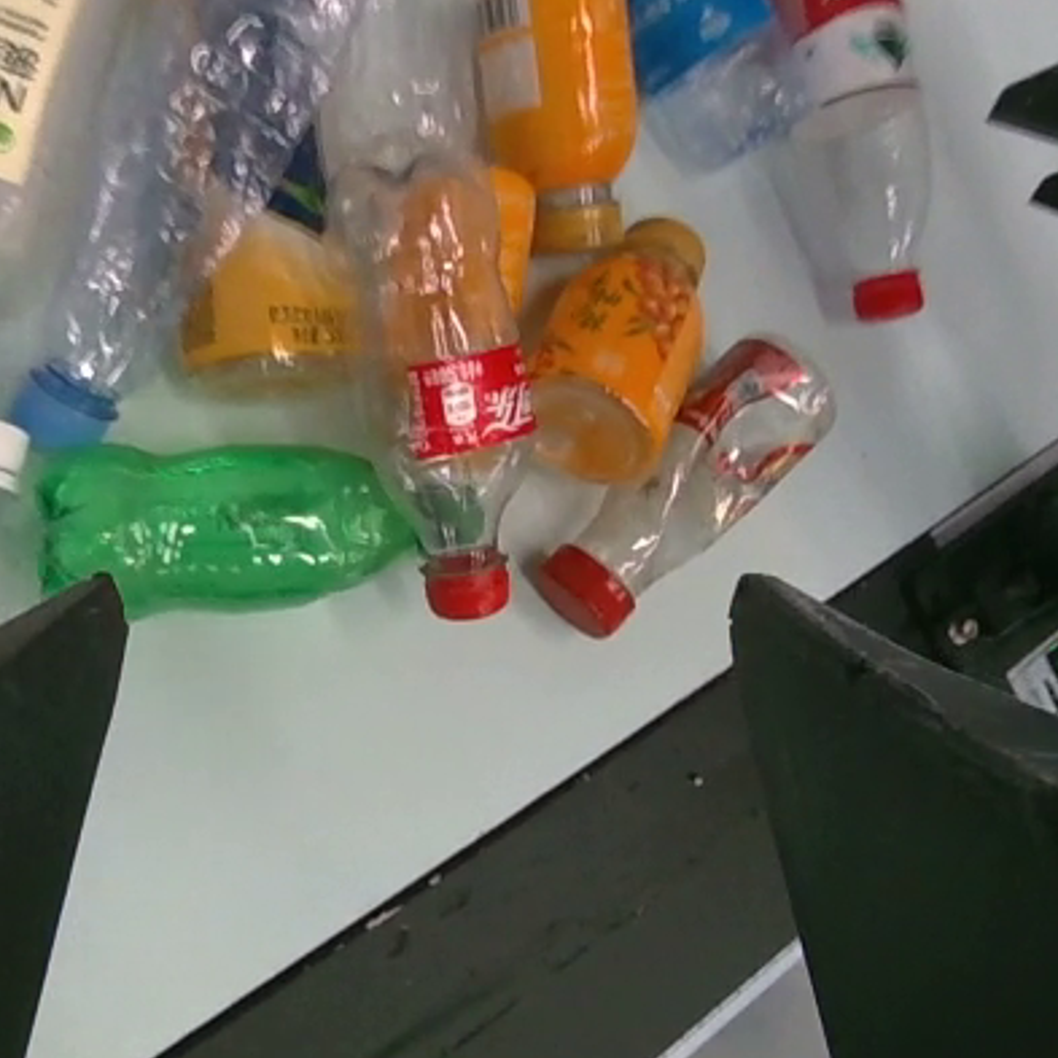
Prompt: Compared with panning right, does panning the camera left carry more or less chance of the crushed green bottle at column 243, row 529 blocking the middle of the view?
Response: More

Prompt: From the camera's spot, on which side of the orange bottle at column 553, row 12 should I tell someone to look for the crushed red-capped bottle at column 757, row 415, right or left?
Response: Right

Prompt: Taking min over x of the image's centre point and the crushed red-capped bottle at column 757, row 415, which would be picked, the object or the centre?
Response: The centre

Prompt: Tearing strips off a print of this image starting at its top, which of the orange bottle at column 553, row 12 or the crushed red-capped bottle at column 757, row 415 is torn away first?
Response: The orange bottle

Prompt: Suppose the image were accidentally flipped horizontally. Would the orange bottle at column 553, row 12 then show up to the left or right of the crushed green bottle at column 243, row 529?
Response: Left

